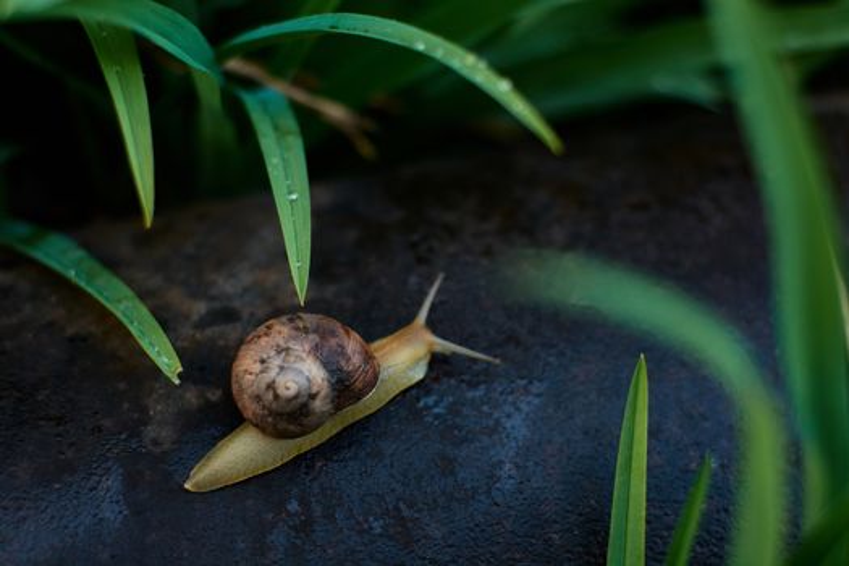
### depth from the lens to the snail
The distance from the camera to the snail comes out to 0.354 m.

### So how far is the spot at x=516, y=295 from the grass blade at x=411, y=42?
The straight-line distance between the spot at x=516, y=295 and the grass blade at x=411, y=42 is 0.066 m.

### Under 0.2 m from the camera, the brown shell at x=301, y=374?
no

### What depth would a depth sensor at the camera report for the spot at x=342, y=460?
The spot at x=342, y=460 sits 0.363 m from the camera.

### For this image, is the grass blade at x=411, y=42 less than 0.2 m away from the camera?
no

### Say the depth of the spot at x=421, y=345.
The image puts the spot at x=421, y=345 at a depth of 0.383 m.

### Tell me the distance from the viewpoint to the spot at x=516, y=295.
The spot at x=516, y=295 lies at roughly 0.400 m from the camera.

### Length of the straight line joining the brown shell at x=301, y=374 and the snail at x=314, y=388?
The distance separating the brown shell at x=301, y=374 and the snail at x=314, y=388 is roughly 0.004 m.

